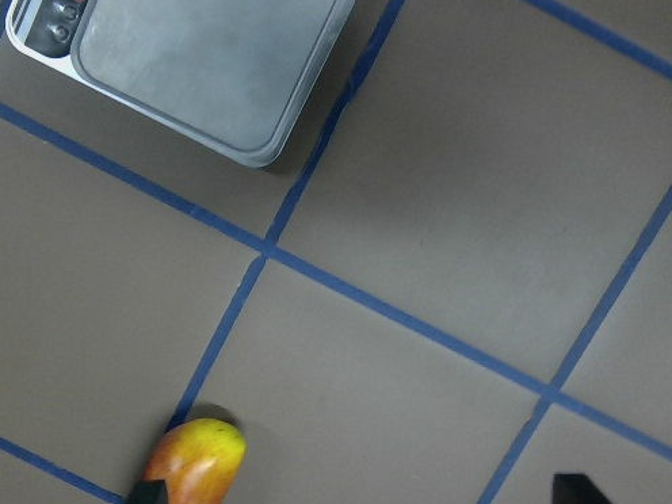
How much is the distance from the spot at [287, 297] to the spot at [19, 129] in m? Answer in JSON.
Answer:
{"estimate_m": 0.223}
i need the depth for the spot at [669, 384]
(in m) Answer in JSON.
Answer:
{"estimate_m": 0.462}
Compute the depth of the spot at [329, 325] in camera coordinates. (in m) Answer in JSON.
Answer:
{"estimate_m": 0.453}
